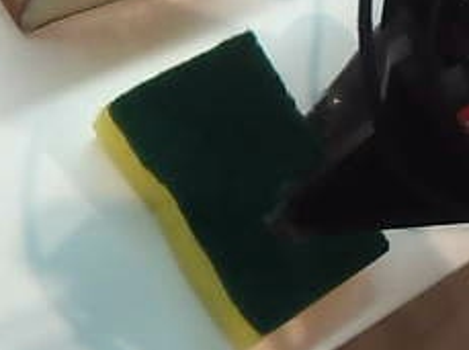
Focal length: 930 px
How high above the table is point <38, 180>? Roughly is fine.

0 cm

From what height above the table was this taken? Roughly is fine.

34 cm

